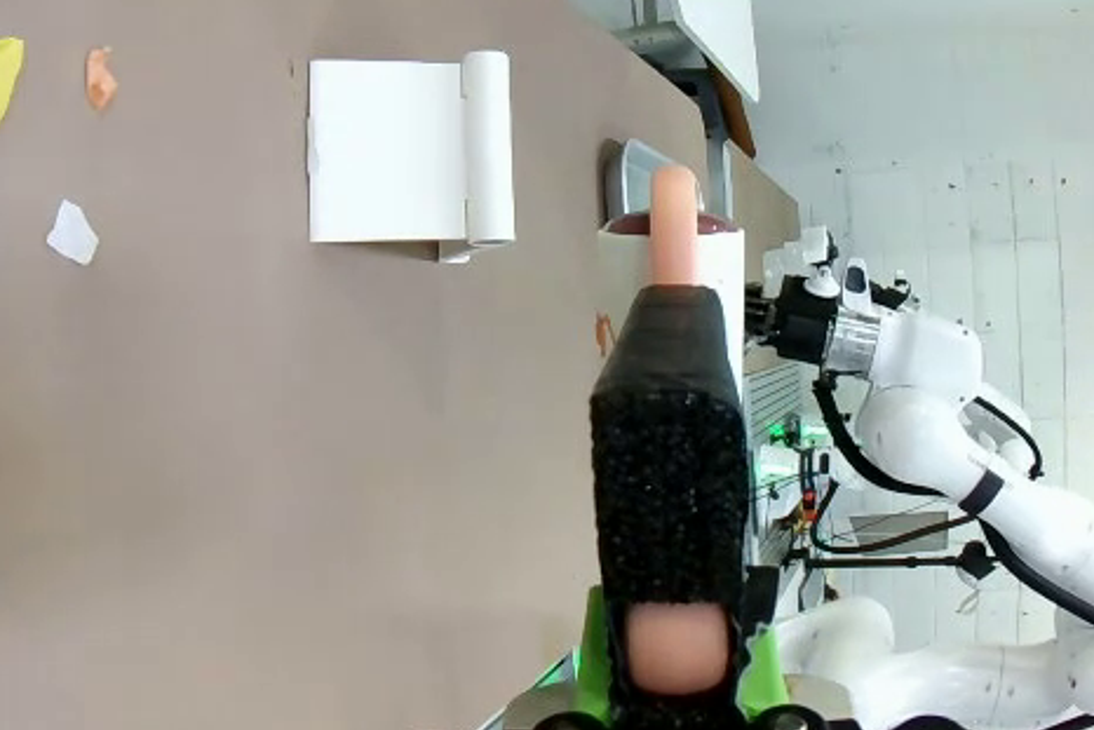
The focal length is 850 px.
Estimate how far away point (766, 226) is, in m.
2.577
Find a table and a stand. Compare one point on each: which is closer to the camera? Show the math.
Table: pixel (139, 484), depth ~ 32.4 cm
Stand: pixel (390, 151), depth ~ 44.8 cm
Compare the depths: 32.4 < 44.8
Closer: table
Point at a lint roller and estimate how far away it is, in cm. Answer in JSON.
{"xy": [674, 465], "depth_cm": 9.1}
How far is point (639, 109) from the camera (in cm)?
96.5
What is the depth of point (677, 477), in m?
0.092
